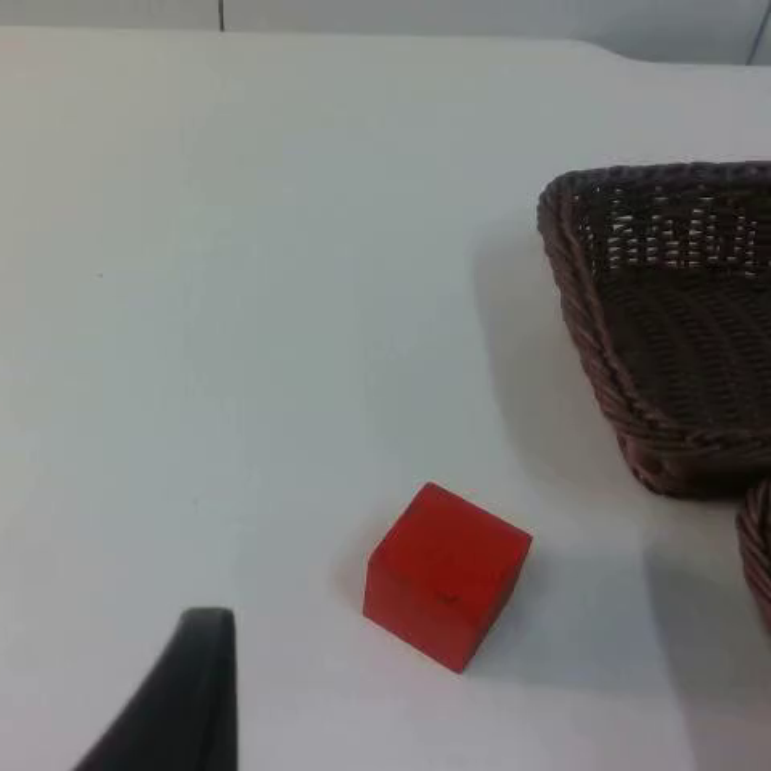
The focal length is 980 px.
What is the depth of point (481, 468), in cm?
48.1
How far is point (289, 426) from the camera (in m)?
0.499
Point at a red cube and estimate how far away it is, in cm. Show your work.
Location: (448, 574)
Endpoints: (401, 638), (481, 510)
Apparent size = sqrt((481 - 401)^2 + (638 - 510)^2) = 151 px
Physical size ≈ 6.4 cm
Depth = focal length * physical size / apparent size = 980 * 6.4 / 151 = 41.5 cm
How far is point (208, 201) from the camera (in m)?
0.618
